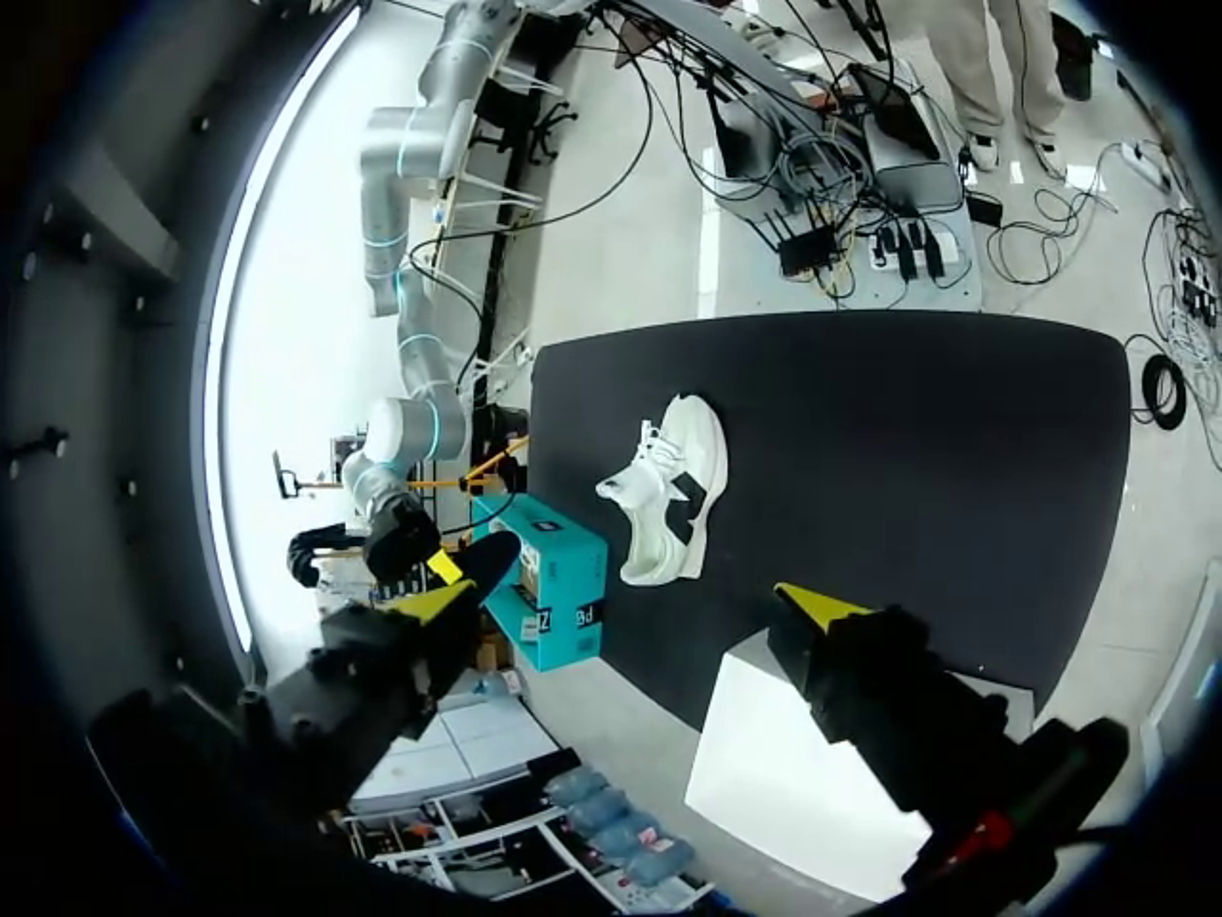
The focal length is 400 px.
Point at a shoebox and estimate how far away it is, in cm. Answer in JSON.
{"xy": [545, 602], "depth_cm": 71.6}
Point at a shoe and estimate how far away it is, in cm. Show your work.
Pixel: (676, 476)
Endpoints: (633, 583), (686, 395)
Size in pixels = √((686 − 633)² + (583 − 395)²) = 195 px
Real size ≈ 28.2 cm
Depth = focal length × real size / size in pixels = 400 × 28.2 / 195 = 57.8 cm
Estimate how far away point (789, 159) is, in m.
0.880
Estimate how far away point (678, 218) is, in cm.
165.0
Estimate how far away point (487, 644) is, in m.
3.082
